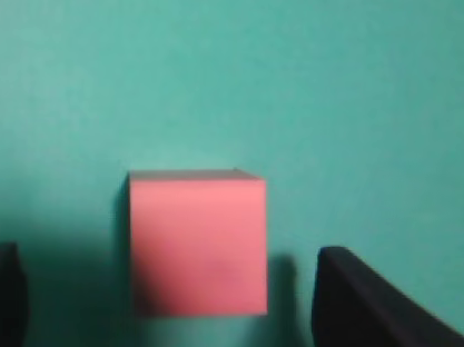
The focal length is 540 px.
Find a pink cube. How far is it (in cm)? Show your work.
Position in the image: (198, 220)
Edges: (132, 244), (266, 241)
Size in pixels = sqrt((266 - 132)^2 + (244 - 241)^2) = 134 px
True size ≈ 3.0 cm
Distance from the camera = focal length * true size / size in pixels = 540 * 3.0 / 134 = 12.1 cm
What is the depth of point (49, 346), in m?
0.147
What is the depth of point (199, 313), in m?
0.119
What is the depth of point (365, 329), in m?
0.092
